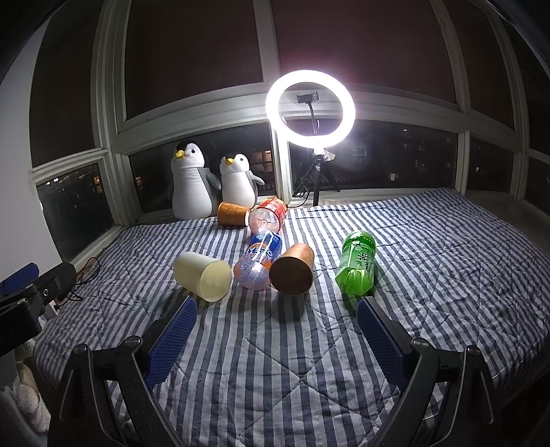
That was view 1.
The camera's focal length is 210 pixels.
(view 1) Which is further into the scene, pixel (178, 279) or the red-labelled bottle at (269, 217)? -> red-labelled bottle at (269, 217)
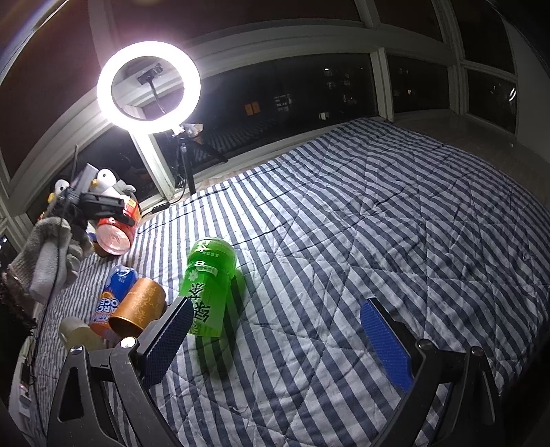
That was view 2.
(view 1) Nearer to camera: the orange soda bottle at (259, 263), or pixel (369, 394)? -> pixel (369, 394)
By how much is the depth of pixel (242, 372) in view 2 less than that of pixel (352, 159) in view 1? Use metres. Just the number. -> 0.568
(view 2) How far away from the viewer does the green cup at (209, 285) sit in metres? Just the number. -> 0.227
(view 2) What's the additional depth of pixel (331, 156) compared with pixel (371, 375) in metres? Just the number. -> 0.328
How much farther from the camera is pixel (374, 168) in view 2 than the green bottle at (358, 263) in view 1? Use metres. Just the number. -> 0.078
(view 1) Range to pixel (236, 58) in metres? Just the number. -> 0.548
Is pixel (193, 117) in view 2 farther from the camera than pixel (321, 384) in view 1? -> yes
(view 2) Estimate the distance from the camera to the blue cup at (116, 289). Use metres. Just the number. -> 0.260
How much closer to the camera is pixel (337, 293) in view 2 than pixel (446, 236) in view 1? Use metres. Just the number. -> 0.197
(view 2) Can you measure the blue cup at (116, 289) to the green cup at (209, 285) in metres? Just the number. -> 0.183
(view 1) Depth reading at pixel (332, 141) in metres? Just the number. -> 0.589
